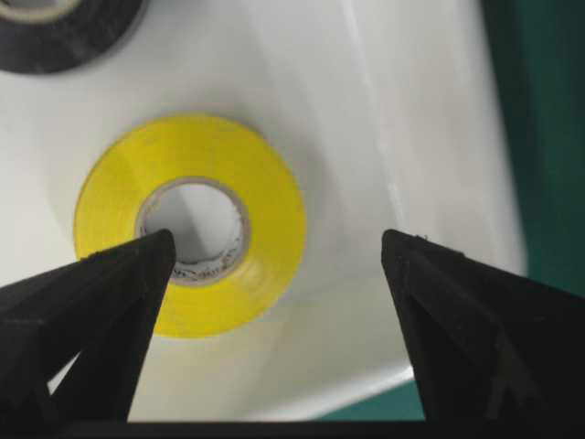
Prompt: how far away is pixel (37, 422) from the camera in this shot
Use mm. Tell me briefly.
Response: Pixel (37, 422) sits 92 mm from the camera.

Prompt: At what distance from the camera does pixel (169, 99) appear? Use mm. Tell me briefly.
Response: The distance between the lens and pixel (169, 99) is 196 mm.

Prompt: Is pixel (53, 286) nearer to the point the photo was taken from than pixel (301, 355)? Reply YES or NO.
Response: YES.

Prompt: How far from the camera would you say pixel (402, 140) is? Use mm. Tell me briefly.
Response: The camera is separated from pixel (402, 140) by 209 mm.

